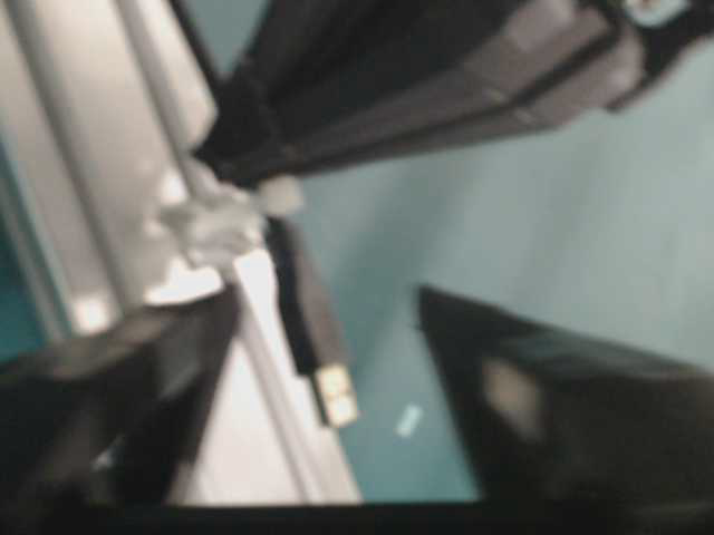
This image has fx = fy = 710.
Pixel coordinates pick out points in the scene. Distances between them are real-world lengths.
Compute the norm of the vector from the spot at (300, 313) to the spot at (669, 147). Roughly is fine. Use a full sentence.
The distance from the spot at (300, 313) to the spot at (669, 147) is 34 centimeters.

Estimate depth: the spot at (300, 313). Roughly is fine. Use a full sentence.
Along the camera's viewing axis, the spot at (300, 313) is 15 centimeters out.

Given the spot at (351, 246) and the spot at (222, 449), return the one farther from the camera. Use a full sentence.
Out of the spot at (351, 246) and the spot at (222, 449), the one further from the camera is the spot at (351, 246).

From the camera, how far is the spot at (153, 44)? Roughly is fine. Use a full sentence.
The camera is separated from the spot at (153, 44) by 20 centimeters.

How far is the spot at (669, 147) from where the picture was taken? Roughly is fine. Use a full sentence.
From where the picture was taken, the spot at (669, 147) is about 42 centimeters away.

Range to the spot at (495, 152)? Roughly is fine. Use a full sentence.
The distance from the camera to the spot at (495, 152) is 32 centimeters.

